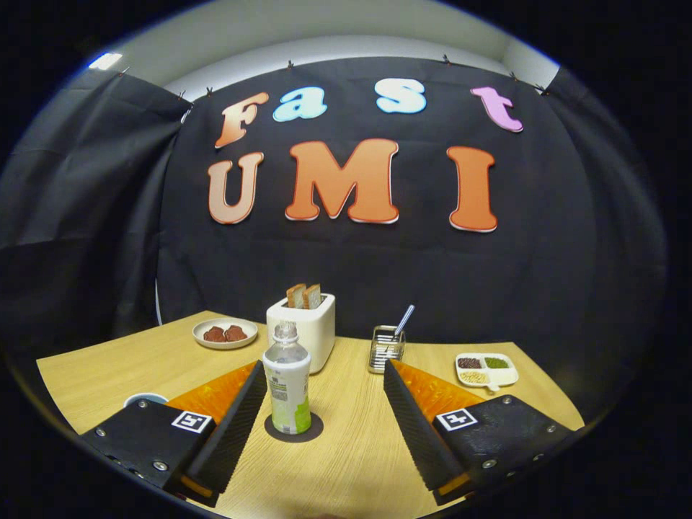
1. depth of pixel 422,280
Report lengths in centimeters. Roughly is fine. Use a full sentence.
In camera coordinates, pixel 422,280 has a depth of 61 cm.
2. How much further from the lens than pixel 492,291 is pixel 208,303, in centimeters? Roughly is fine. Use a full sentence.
Along the depth axis, pixel 208,303 lies beyond pixel 492,291 by 28 cm.
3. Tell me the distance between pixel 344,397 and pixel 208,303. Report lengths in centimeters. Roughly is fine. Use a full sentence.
Measured point to point, pixel 344,397 and pixel 208,303 are 76 cm apart.
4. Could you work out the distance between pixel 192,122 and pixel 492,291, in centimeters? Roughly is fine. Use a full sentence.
The segment joining pixel 192,122 and pixel 492,291 has a length of 168 cm.
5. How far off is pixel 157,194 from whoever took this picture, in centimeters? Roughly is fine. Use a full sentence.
From the look of it, pixel 157,194 is 91 cm from the camera.
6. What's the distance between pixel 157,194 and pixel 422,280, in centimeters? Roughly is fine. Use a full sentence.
Going straight from pixel 157,194 to pixel 422,280 covers 131 cm.
